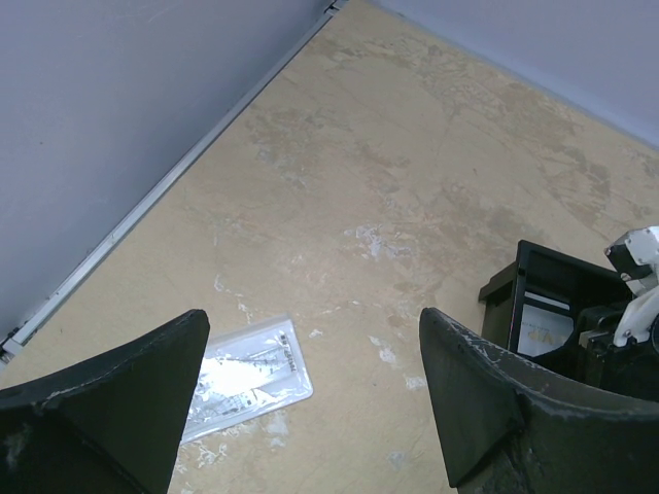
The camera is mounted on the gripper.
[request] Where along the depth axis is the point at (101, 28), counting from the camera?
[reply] 30.6 cm
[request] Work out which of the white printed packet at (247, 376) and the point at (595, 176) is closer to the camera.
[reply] The white printed packet at (247, 376)
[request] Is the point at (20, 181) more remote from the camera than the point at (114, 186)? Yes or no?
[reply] No
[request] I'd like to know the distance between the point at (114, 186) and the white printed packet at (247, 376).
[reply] 23.7 cm
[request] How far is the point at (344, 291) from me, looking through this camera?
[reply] 41.3 cm
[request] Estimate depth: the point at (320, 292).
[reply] 40.9 cm
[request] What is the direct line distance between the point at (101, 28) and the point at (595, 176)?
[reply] 56.5 cm
